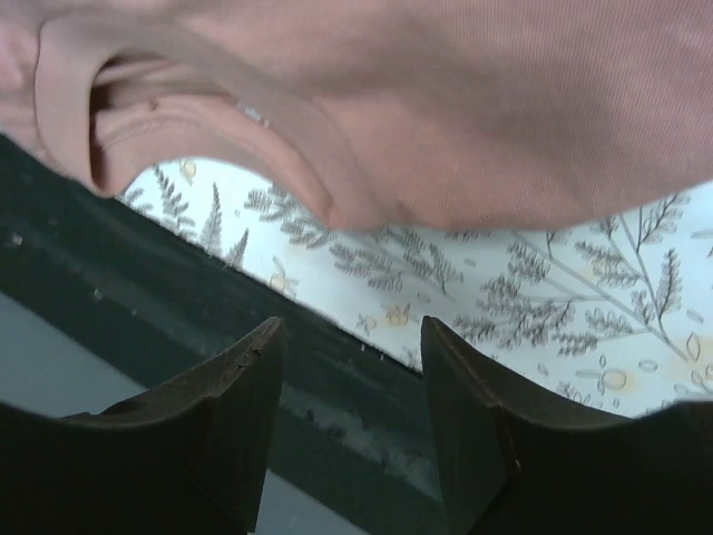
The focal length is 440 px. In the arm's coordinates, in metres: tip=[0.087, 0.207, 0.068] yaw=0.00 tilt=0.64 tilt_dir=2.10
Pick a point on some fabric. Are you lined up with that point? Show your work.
Fabric: pixel (447, 114)
Going straight down, the gripper lands at: (399, 275)
Error right in the image ≈ 0.027 m
Error up in the image ≈ 0.069 m
Image right, in the arm's axes = (cos(yaw), sin(yaw)) = (cos(0.00), sin(0.00)) = (1.000, 0.000)
Image up, in the arm's axes = (-sin(yaw), cos(yaw)) = (0.000, 1.000)
Move = error right × image right + error up × image up = 0.027 × (1.000, 0.000) + 0.069 × (0.000, 1.000) = (0.027, 0.069) m
Target = tip + move = (0.087, 0.207) + (0.027, 0.069) = (0.114, 0.276) m
Length of the move = √(0.027² + 0.069²) = 0.074 m
Lined up (within 0.02 m)? 0.074 ≥ 0.02, so no
